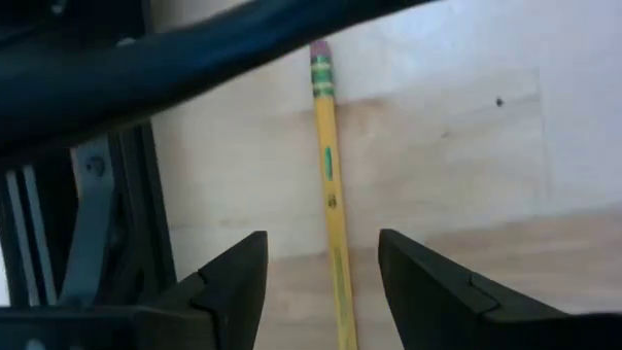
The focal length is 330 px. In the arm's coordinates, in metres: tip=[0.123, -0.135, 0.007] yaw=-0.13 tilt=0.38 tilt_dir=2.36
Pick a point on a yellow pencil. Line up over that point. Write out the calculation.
Yellow pencil: at (320, 56)
Going straight down, the gripper lands at: (337, 231)
Gap right in the picture ≈ -0.008 m
Gap up in the picture ≈ 0.067 m
Picture right, in the arm's axes = (cos(yaw), sin(yaw)) = (cos(-0.13), sin(-0.13)) = (0.992, -0.130)
Picture up, in the arm's axes = (-sin(yaw), cos(yaw)) = (0.130, 0.992)
Move = gap right · picture right + gap up · picture up = -0.008 · (0.992, -0.130) + 0.067 · (0.130, 0.992) = (0.001, 0.068) m
Goal = tip + move = (0.123, -0.135) + (0.001, 0.068) = (0.124, -0.067) m
Distance to move = √(0.001² + 0.068²) = 0.068 m
Lined up before the move (within 0.02 m)? 0.068 ≥ 0.02, so no
